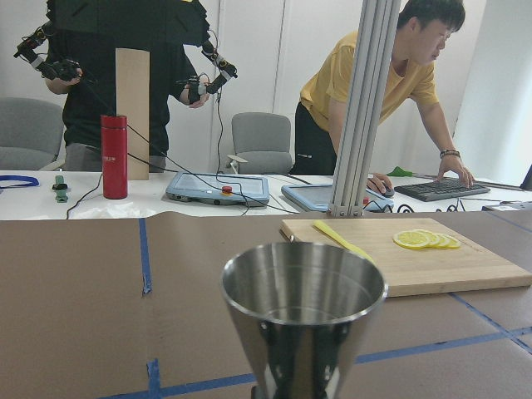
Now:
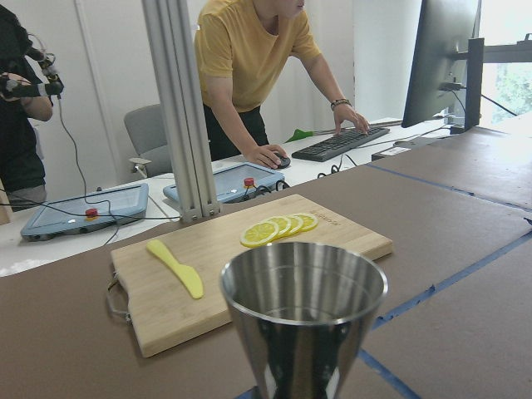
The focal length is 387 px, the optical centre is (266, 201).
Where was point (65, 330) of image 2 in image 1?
hidden
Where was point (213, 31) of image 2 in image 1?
[348, 61]
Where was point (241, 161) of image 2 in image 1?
hidden
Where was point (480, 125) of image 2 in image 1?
out of view
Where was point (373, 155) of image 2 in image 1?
[484, 207]
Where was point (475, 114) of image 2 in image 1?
out of view
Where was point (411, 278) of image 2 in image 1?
out of view
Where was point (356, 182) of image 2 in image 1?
[481, 223]
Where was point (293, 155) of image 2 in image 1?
[395, 189]
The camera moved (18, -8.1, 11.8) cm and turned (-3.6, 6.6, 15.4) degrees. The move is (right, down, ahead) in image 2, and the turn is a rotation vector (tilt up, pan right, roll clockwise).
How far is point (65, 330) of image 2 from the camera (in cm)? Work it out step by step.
Same point in image 1: hidden, so can't triangulate
Estimated depth: about 44.0 cm
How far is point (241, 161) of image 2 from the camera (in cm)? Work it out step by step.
Same point in image 1: hidden, so can't triangulate
Estimated depth: about 137.3 cm
